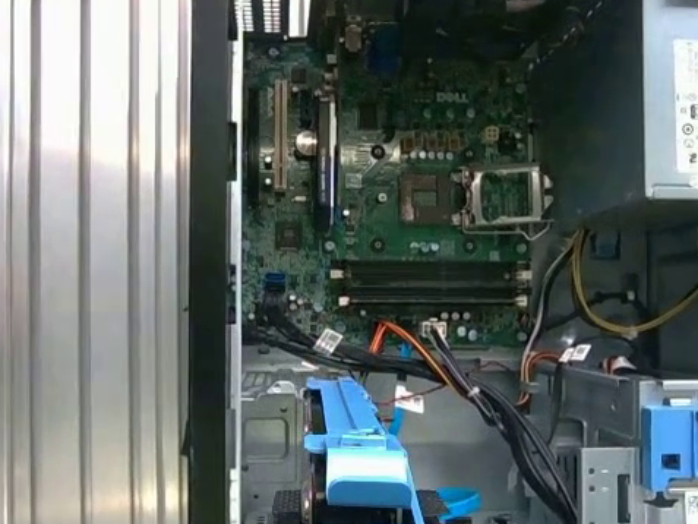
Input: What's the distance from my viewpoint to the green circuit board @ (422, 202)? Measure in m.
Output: 0.473 m
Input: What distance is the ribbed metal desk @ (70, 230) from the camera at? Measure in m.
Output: 0.459 m
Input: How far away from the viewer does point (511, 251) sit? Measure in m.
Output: 0.479 m
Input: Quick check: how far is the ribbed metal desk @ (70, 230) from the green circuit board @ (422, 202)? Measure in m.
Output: 0.285 m
